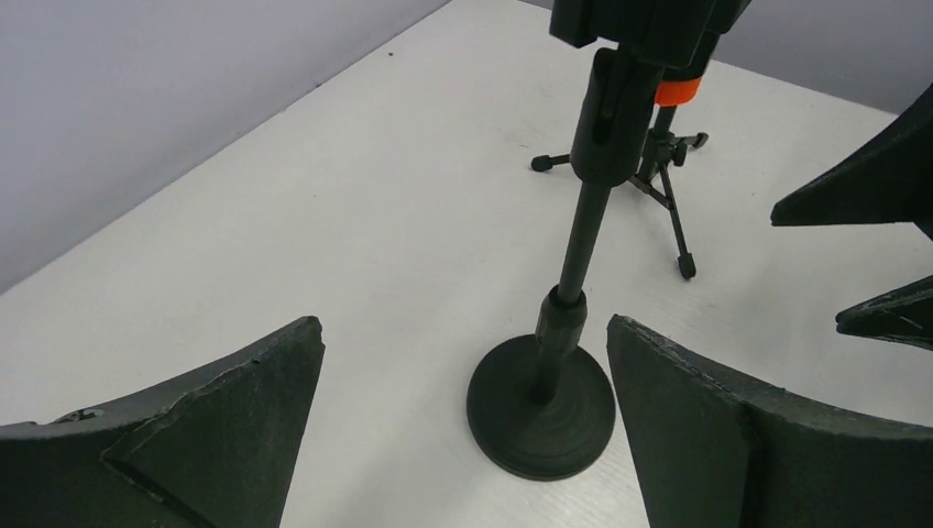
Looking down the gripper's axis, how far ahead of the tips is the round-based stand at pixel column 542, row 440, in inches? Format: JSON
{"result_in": 1.6}

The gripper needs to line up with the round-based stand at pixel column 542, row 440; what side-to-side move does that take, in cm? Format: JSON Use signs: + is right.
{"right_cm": 5.1}

